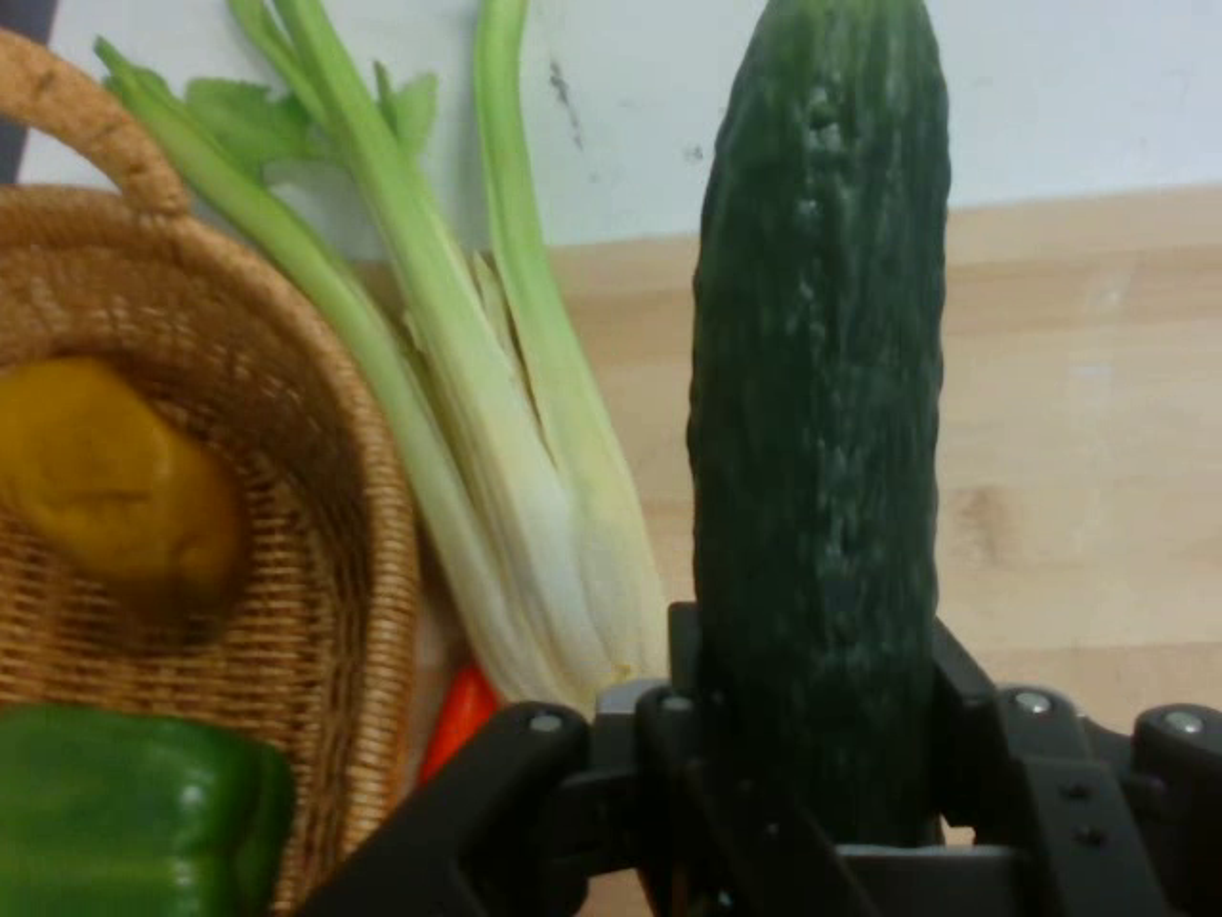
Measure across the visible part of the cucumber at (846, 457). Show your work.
Actual span ≈ 2.9 cm
Endpoints: (689, 455), (934, 459)
Apparent span = √((934 - 689)² + (459 - 455)²) = 245 px
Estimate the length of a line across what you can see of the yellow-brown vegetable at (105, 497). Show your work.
Actual span ≈ 4.5 cm
Endpoints: (60, 554), (166, 424)
Apparent span = √((166 - 60)² + (554 - 424)²) = 168 px
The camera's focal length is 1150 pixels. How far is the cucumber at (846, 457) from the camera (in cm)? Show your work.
Distance from the camera = focal length × actual span / apparent span = 1150 × 2.9 / 245 = 13.6 cm
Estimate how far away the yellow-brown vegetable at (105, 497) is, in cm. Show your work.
Distance from the camera = focal length × actual span / apparent span = 1150 × 4.5 / 168 = 30.8 cm
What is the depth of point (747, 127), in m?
0.134
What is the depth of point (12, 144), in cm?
45.7
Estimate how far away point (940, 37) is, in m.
0.406
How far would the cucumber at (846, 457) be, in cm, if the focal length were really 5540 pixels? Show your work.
Distance from the camera = focal length × actual span / apparent span = 5540 × 2.9 / 245 = 65.6 cm
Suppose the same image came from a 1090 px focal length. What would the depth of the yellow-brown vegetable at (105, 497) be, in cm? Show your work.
Distance from the camera = focal length × actual span / apparent span = 1090 × 4.5 / 168 = 29.2 cm
